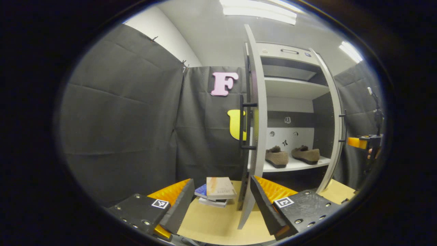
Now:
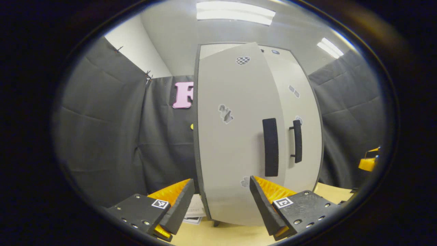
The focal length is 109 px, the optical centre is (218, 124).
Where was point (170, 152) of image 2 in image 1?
[206, 134]
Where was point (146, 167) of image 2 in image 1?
[179, 148]
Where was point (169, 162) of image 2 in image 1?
[204, 143]
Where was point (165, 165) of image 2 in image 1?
[199, 146]
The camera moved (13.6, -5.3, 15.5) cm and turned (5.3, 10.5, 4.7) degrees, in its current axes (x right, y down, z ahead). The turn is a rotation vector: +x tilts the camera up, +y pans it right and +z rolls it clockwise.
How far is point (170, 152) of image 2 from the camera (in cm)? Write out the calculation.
Same point in image 1: (206, 134)
Lens distortion: too large to triangulate
Depth ~ 92.5 cm
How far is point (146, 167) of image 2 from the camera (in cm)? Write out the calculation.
Same point in image 1: (179, 148)
Lens distortion: too large to triangulate
Depth ~ 84.9 cm
